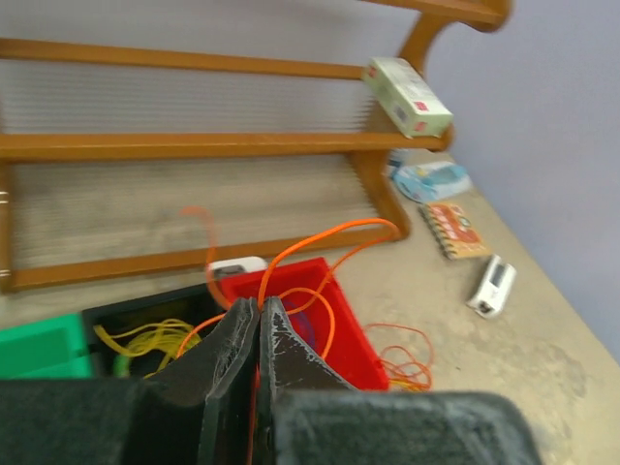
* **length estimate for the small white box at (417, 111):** 12.4 cm
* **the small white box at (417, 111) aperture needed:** 6.0 cm
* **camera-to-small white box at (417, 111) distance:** 45.9 cm
